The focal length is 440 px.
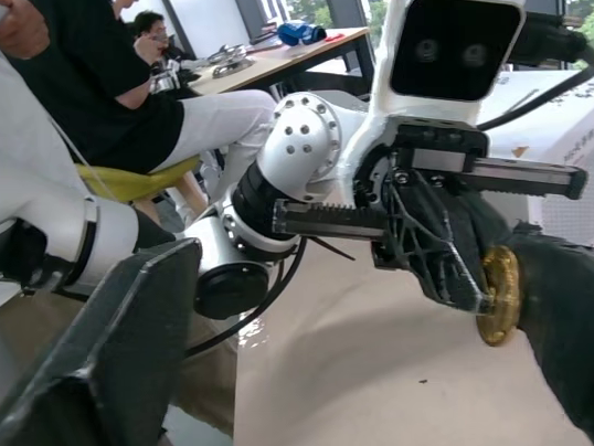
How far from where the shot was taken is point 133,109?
1.060 metres

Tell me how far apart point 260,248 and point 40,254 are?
14.0cm

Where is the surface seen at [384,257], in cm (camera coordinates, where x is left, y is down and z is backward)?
(-3.6, 1.4, -17.9)

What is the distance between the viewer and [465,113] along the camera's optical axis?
0.173 m

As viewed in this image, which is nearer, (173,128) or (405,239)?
(405,239)

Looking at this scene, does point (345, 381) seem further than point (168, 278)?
Yes

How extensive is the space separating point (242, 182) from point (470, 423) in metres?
0.229

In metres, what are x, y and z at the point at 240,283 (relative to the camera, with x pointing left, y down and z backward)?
(0.041, 0.043, -0.322)

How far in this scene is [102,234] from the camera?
11.44 inches

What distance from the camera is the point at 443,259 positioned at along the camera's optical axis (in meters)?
0.106

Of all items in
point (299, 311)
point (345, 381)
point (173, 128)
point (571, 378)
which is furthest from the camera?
point (173, 128)

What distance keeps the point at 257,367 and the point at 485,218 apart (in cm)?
32.4

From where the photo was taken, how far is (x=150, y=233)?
324 millimetres

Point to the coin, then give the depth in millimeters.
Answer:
[498,293], 92 millimeters

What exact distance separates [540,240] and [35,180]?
0.289 meters

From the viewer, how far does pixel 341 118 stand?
280 millimetres

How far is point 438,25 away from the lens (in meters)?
0.149

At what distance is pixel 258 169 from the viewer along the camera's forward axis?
0.996ft
